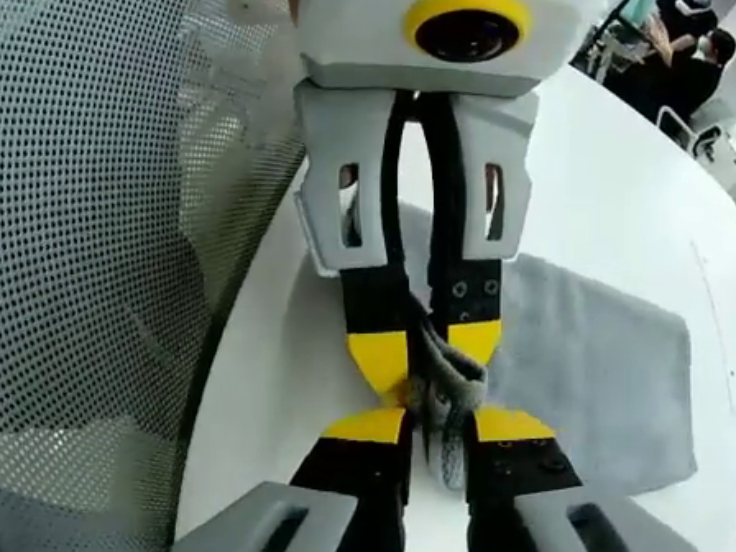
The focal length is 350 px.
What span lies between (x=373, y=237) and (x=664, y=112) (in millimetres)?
2204

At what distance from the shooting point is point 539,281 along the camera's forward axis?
24.9cm

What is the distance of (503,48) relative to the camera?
0.07 m

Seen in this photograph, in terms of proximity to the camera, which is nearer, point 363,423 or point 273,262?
point 363,423

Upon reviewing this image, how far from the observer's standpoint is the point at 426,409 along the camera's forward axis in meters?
0.13

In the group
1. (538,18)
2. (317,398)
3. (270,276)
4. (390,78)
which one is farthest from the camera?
(270,276)

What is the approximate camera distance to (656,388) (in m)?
0.23

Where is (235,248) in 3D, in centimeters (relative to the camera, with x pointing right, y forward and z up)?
(-8.6, 21.3, 1.6)

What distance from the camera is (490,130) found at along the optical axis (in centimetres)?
10.8

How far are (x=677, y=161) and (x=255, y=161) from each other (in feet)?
2.91

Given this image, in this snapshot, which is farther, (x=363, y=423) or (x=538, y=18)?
(x=363, y=423)

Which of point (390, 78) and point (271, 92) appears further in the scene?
point (271, 92)

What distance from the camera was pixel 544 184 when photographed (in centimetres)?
31.4

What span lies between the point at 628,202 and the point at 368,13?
45.2 cm

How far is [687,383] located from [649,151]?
50.1 centimetres

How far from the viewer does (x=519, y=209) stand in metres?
0.12

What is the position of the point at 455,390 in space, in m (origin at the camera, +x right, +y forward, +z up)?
(0.027, 0.106, -0.037)

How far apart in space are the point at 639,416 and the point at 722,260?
49.1 cm

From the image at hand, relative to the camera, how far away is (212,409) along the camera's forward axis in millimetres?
164

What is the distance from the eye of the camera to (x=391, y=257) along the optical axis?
119mm

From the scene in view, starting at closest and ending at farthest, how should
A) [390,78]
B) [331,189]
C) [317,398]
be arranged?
[390,78], [331,189], [317,398]

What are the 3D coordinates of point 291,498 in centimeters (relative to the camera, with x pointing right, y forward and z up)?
(-1.6, 5.5, -4.2)

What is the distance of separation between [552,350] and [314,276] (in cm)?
17.4
